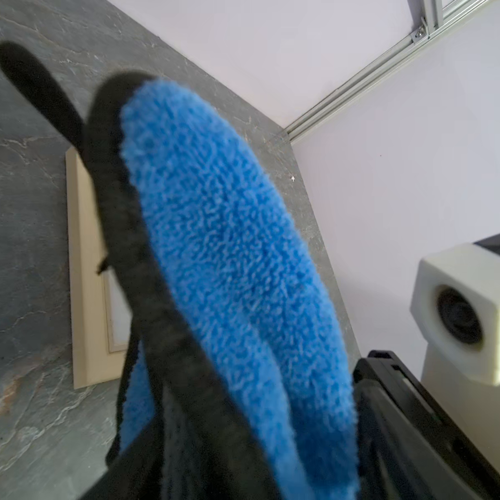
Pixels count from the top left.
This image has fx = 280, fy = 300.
how much left or right till im lined up with the cloth seen at x=235, y=260
[m] left 0.007
vertical offset of the cloth seen at x=235, y=260 from the tool axis in the end effector's frame? [m] up 0.057
